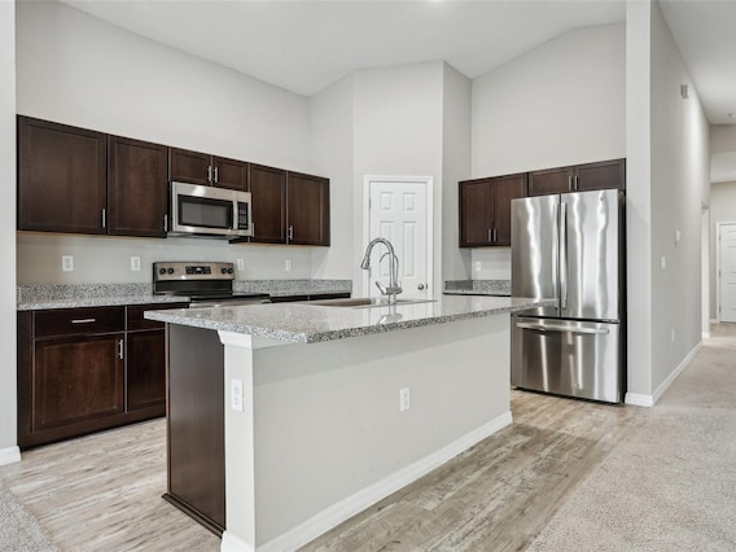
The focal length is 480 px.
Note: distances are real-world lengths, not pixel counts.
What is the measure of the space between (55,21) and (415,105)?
319 cm

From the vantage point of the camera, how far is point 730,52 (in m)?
4.68

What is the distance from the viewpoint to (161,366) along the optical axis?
3.58 metres

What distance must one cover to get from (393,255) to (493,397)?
132 centimetres

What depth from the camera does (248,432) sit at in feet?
5.82

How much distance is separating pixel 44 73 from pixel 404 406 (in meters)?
3.55

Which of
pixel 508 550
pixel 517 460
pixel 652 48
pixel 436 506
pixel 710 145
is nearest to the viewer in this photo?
pixel 508 550

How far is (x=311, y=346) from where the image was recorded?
197cm

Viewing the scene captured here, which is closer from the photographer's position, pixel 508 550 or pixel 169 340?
pixel 508 550

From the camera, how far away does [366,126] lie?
5.12 m

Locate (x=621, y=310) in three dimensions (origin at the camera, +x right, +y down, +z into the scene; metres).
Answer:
(2.10, 0.28, 3.89)

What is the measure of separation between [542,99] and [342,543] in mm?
4765

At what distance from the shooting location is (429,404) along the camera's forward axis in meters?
2.62

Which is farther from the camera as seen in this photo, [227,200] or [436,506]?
[227,200]

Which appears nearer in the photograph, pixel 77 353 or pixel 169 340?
pixel 169 340

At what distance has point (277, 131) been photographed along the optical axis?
531cm

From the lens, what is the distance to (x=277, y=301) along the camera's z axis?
446cm

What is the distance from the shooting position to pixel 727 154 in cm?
716

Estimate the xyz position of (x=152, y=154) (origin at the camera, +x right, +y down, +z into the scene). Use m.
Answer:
(-1.72, -0.97, 3.85)

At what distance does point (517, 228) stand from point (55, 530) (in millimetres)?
3882

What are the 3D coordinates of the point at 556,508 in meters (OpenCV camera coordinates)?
(0.87, 1.07, 2.16)

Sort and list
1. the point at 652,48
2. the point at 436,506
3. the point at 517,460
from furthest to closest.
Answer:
the point at 652,48, the point at 517,460, the point at 436,506

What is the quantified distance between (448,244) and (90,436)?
3.68 metres
